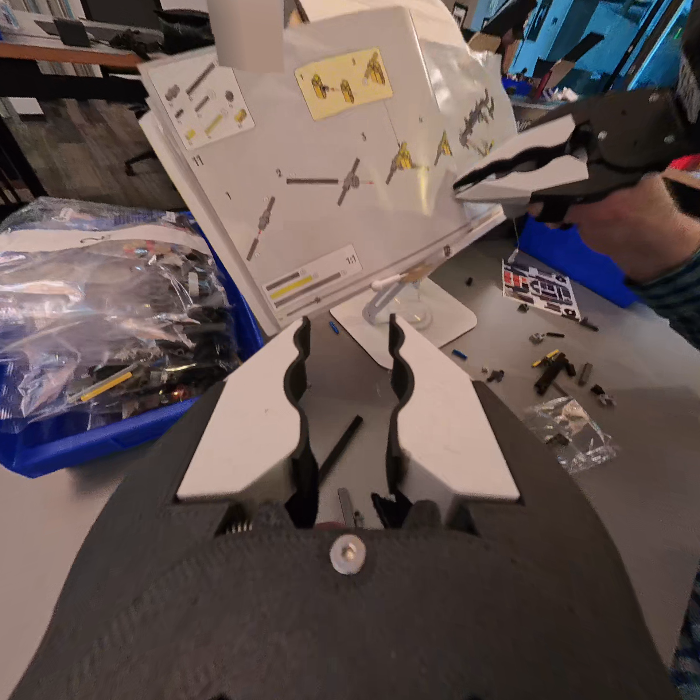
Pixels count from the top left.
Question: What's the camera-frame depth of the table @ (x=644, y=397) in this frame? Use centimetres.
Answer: ~45.1 centimetres

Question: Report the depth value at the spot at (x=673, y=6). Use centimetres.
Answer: ~435.6 centimetres

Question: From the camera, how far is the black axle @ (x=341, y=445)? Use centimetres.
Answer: ~32.4 centimetres

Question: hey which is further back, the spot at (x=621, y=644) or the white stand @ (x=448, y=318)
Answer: The white stand @ (x=448, y=318)

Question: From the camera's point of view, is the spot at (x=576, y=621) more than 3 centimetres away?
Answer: Yes

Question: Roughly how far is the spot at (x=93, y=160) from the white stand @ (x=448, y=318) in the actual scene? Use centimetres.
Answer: ~303.2 centimetres

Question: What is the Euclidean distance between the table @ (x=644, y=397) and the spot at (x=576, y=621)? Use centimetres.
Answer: ~58.7 centimetres

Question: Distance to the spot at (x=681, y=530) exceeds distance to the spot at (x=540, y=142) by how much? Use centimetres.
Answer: ~6.7 centimetres

